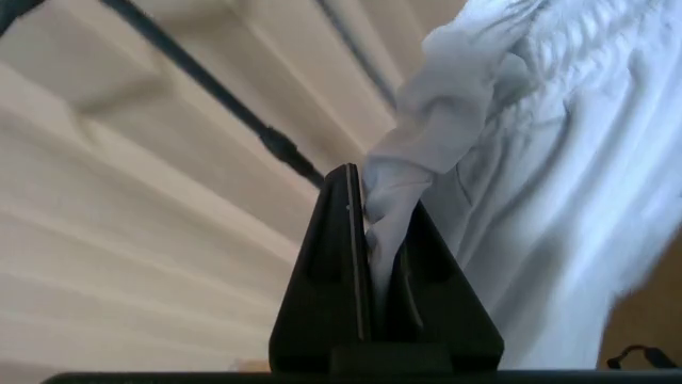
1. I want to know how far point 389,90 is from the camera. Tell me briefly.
The camera sees point 389,90 at a depth of 26.9 in.
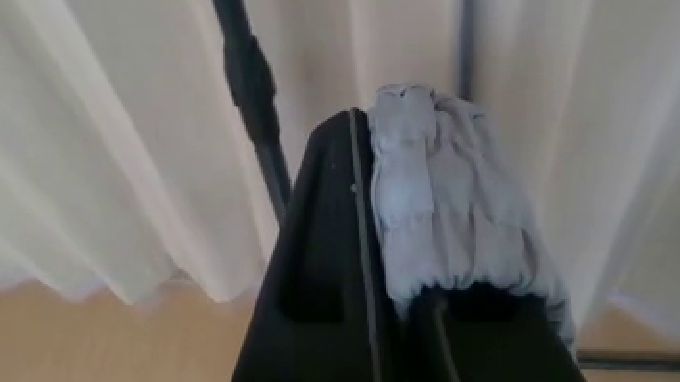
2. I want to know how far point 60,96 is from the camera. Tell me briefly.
The camera sees point 60,96 at a depth of 32.8 in.
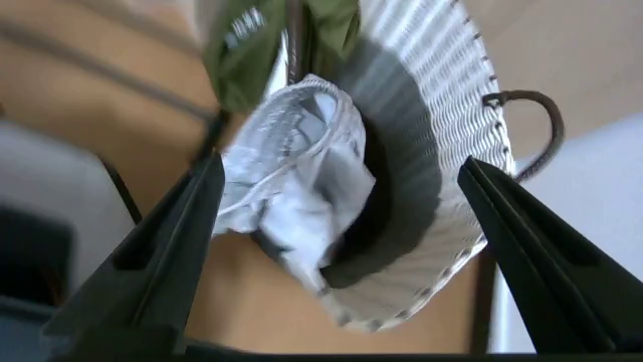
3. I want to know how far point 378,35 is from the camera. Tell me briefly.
The camera sees point 378,35 at a depth of 25.6 in.
